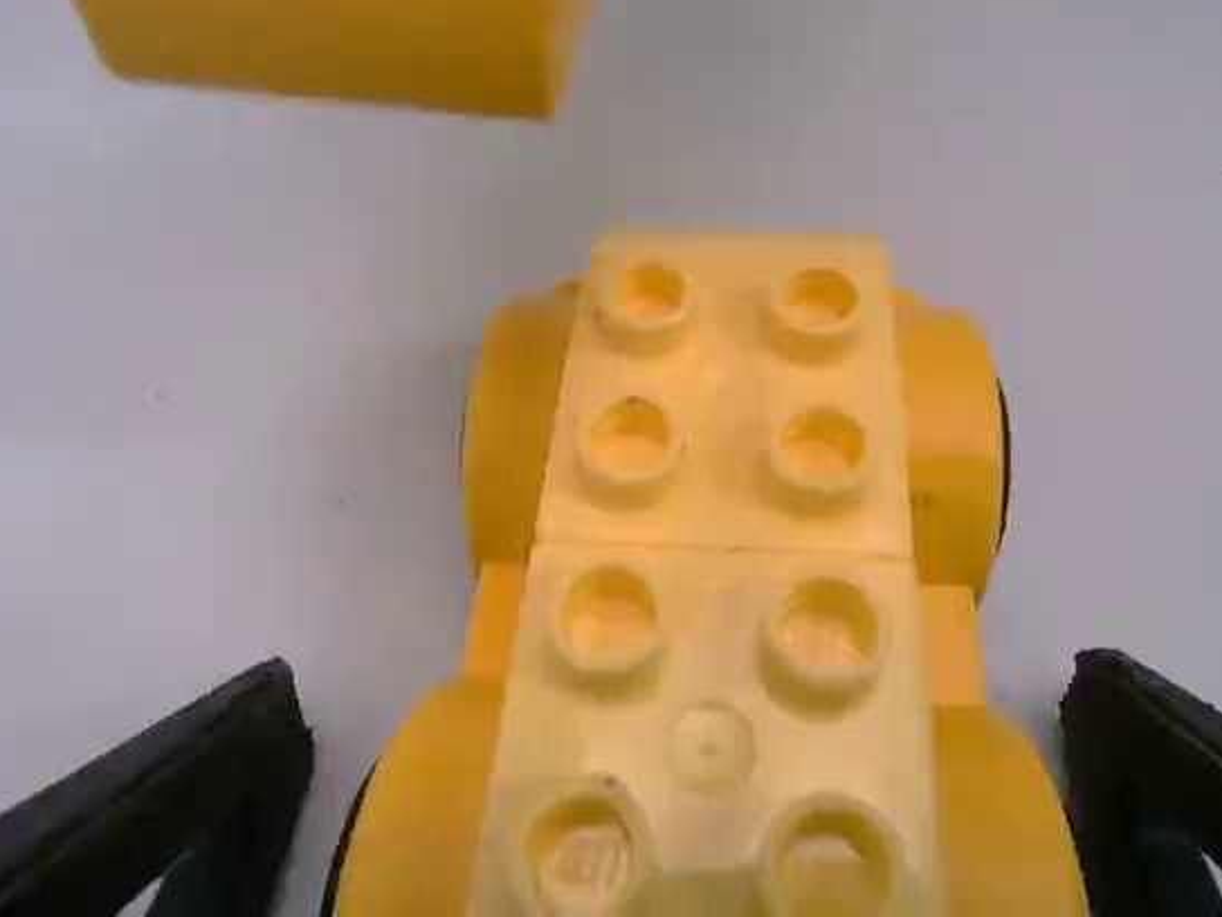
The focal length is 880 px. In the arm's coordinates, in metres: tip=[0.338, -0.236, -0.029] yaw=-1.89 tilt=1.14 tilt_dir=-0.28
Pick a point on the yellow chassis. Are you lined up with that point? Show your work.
Yellow chassis: at (719, 614)
Where the gripper would land if it went straight down: (686, 704)
Offset right in the picture ≈ 0.005 m
Offset up in the picture ≈ -0.003 m
Picture right, in the arm's axes = (cos(yaw), sin(yaw)) = (cos(-1.89), sin(-1.89)) = (-0.314, -0.949)
Picture up, in the arm's axes = (-sin(yaw), cos(yaw)) = (0.949, -0.314)
Move = offset right * picture right + offset up * picture up = 0.005 * (-0.314, -0.949) + (-0.003) * (0.949, -0.314) = (-0.004, -0.004) m
Goal = tip + move = (0.338, -0.236) + (-0.004, -0.004) = (0.334, -0.240) m
Length of the move = sqrt((-0.004)^2 + (-0.004)^2) = 0.006 m
Lined up (within 0.02 m)? 0.006 < 0.02, so yes
